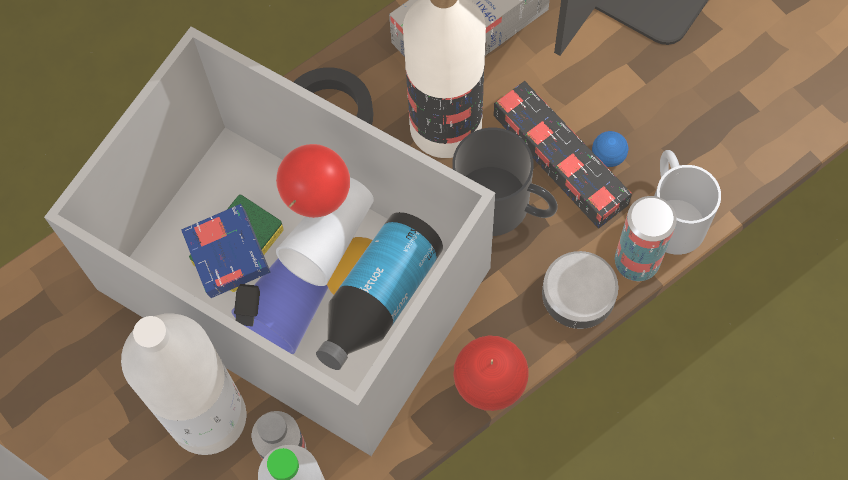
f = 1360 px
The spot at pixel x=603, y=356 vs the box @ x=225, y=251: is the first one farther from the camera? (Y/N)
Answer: Y
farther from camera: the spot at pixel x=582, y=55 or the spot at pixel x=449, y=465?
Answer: the spot at pixel x=449, y=465
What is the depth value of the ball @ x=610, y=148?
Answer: 5 feet
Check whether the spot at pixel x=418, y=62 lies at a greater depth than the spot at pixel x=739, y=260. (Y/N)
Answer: N
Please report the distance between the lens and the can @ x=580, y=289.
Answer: 5 feet
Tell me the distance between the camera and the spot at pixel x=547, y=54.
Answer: 6 feet
